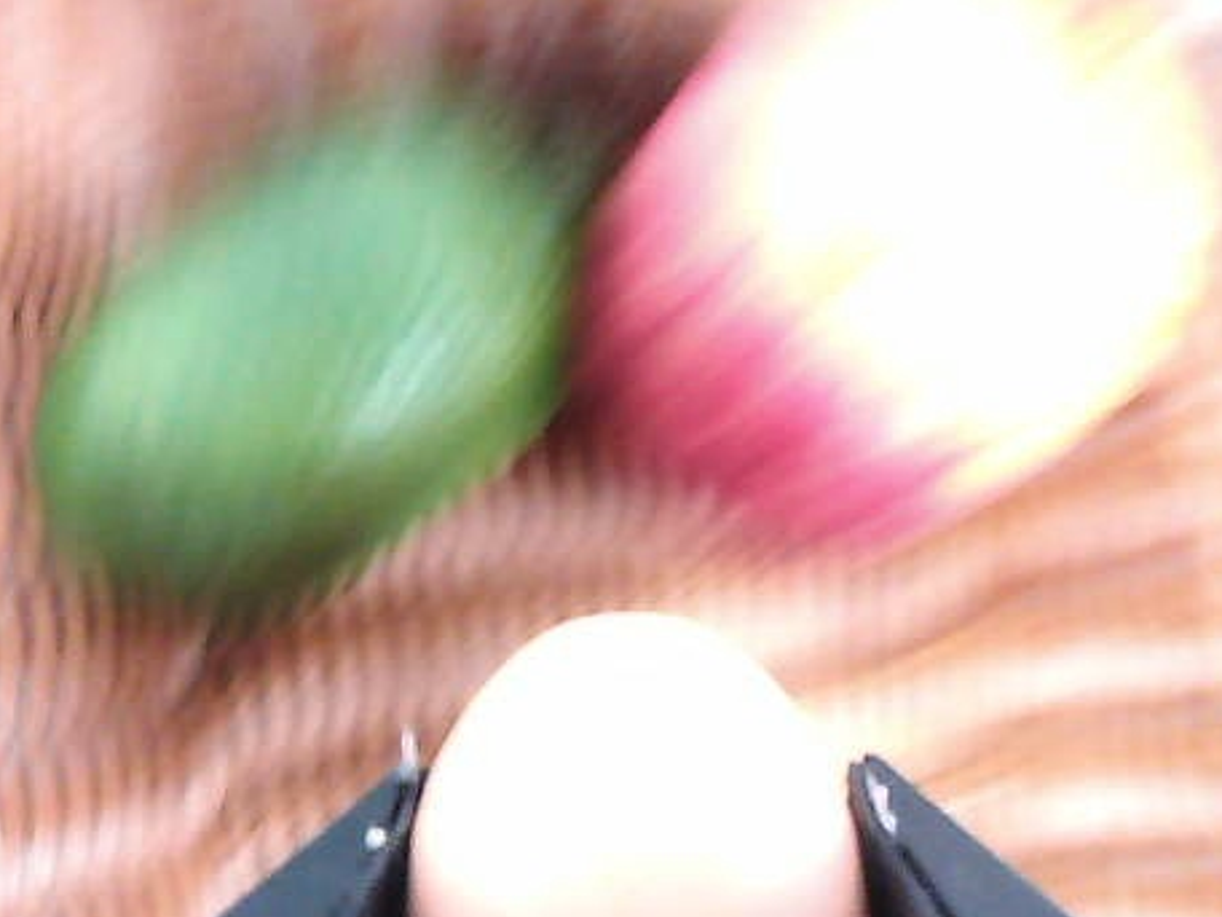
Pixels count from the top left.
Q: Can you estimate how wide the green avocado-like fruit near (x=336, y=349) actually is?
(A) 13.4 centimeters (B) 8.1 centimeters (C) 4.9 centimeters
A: (C) 4.9 centimeters
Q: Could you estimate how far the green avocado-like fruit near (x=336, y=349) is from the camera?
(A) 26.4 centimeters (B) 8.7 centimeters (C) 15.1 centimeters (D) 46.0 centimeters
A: (C) 15.1 centimeters
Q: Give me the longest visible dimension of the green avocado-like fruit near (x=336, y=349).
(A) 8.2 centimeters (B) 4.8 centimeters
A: (A) 8.2 centimeters
